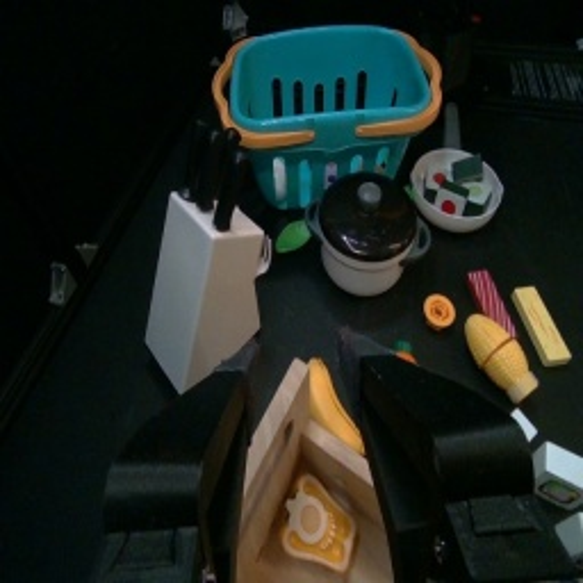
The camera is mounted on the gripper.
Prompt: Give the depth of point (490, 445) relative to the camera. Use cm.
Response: Point (490, 445) sits about 7.2 cm away.

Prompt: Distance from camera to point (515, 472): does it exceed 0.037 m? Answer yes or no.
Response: yes

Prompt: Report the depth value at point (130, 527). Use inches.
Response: About 2.7 in.

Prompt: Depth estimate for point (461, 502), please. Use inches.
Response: It's about 2.8 in away.

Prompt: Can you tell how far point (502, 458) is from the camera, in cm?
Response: 7.2 cm.

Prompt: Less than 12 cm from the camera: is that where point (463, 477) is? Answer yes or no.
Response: yes

